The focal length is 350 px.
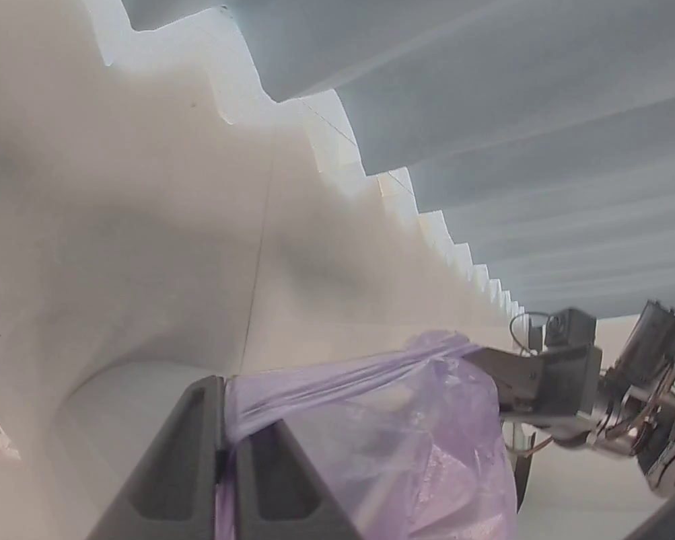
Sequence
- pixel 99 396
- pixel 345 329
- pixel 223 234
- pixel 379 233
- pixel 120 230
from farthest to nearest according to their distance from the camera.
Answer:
pixel 379 233, pixel 345 329, pixel 223 234, pixel 120 230, pixel 99 396

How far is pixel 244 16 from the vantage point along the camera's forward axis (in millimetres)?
295

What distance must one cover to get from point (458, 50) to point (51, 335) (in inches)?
19.94

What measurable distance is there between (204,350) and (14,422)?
18.7 centimetres

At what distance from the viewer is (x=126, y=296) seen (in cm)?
26.4

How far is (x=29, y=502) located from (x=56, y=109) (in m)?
0.33

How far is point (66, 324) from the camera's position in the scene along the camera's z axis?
0.701ft

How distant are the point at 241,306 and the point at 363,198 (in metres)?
0.34

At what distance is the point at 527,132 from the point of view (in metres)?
0.40

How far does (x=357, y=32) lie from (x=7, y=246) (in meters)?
0.34

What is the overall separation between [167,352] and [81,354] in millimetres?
85

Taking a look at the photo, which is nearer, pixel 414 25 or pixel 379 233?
pixel 414 25

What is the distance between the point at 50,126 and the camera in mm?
202

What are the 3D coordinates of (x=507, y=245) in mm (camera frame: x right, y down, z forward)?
(438, -50, 903)

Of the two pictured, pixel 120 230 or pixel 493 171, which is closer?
pixel 120 230

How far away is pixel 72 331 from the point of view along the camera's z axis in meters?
0.22

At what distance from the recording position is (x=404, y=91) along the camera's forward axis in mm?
426

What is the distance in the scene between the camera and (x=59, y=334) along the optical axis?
0.683 ft

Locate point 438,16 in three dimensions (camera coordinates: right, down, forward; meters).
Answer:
(0.101, -0.205, 0.256)

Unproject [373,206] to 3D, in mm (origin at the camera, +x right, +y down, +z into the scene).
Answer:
(70, -116, 660)

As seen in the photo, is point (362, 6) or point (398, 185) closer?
point (362, 6)

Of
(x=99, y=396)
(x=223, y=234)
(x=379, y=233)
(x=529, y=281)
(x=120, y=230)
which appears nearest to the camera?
(x=99, y=396)

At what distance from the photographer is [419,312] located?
2.547 ft
